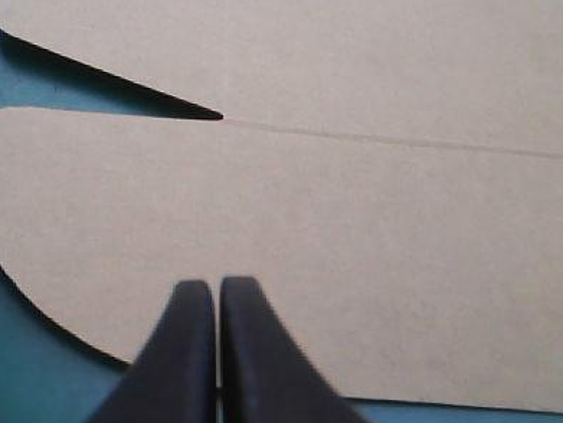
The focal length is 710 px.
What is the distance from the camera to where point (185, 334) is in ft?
0.32

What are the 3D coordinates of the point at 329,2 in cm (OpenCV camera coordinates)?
(2.1, -9.1, 30.5)

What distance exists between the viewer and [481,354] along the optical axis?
257mm

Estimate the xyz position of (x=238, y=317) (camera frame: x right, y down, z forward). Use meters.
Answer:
(-0.006, 0.015, 0.102)

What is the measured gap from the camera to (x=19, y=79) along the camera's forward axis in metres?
0.26

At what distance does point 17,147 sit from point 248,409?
198mm

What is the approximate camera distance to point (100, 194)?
9.85 inches

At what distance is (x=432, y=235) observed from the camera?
0.27 meters

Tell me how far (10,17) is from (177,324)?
8.49 inches

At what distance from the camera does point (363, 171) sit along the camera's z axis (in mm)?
276

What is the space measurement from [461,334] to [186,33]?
0.505 feet

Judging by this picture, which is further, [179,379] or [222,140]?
[222,140]

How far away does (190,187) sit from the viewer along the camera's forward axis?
10.18 inches

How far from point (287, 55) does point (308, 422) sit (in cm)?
22.9

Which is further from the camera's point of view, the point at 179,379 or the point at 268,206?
the point at 268,206

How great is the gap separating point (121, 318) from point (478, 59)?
18.4 cm

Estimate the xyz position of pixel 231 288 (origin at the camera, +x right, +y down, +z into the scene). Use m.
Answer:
(-0.008, 0.012, 0.113)

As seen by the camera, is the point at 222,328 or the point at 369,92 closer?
the point at 222,328

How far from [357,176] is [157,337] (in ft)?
0.61

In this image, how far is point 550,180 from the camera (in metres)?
0.29

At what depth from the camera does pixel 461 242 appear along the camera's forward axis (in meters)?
0.27
